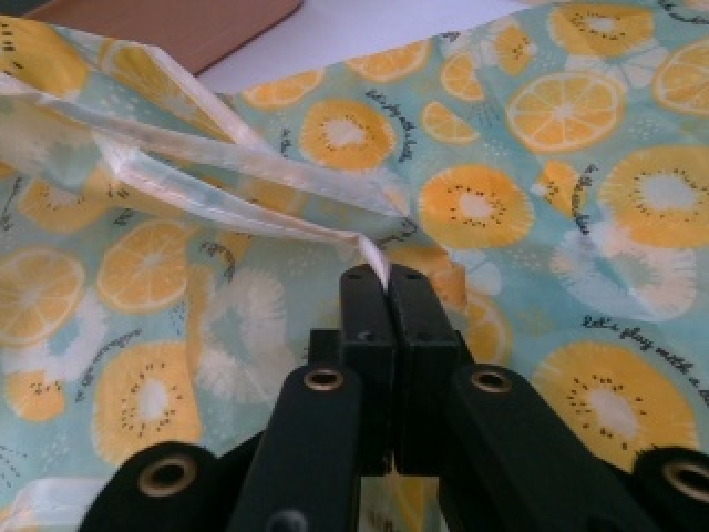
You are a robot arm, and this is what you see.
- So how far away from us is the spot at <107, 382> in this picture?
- approx. 17.7 cm
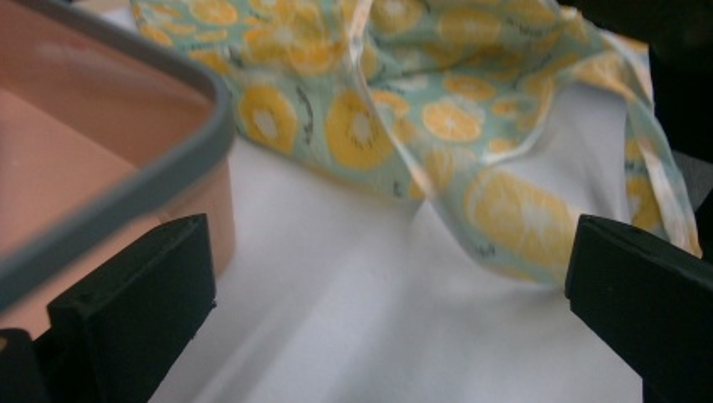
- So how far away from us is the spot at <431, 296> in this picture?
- approx. 19.3 cm
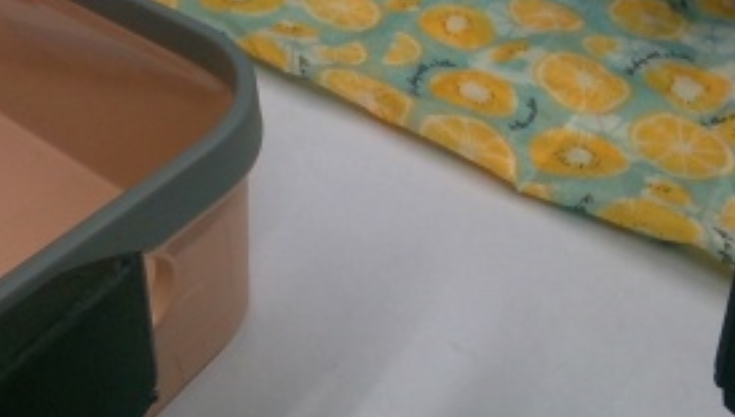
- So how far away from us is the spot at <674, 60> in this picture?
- approx. 33.4 cm
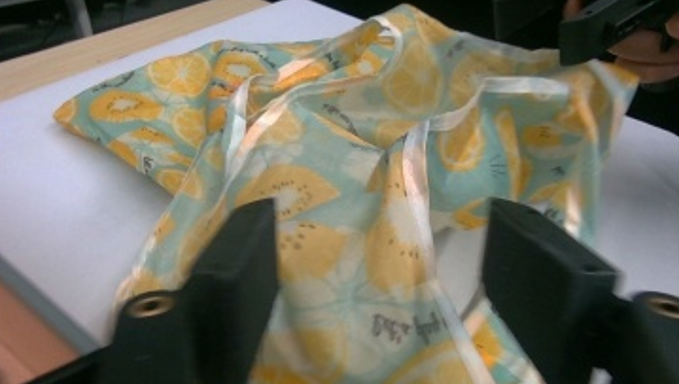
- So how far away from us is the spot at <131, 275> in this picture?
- approx. 20.7 cm
